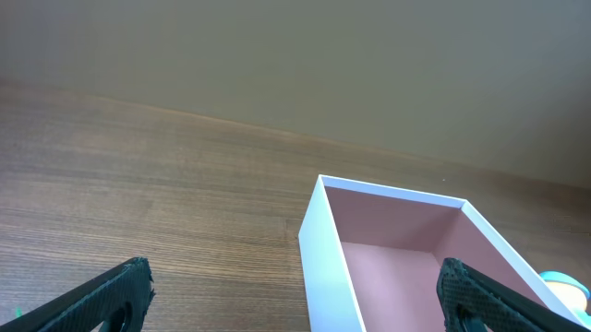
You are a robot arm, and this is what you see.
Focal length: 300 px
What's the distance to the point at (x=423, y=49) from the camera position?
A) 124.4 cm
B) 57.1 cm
B

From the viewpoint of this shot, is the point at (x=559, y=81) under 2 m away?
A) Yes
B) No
A

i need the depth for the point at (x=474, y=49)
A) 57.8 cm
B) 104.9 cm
A

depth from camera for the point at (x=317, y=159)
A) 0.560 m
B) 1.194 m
A

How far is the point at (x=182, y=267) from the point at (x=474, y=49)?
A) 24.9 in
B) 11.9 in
A

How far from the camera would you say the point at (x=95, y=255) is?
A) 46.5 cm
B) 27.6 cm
B

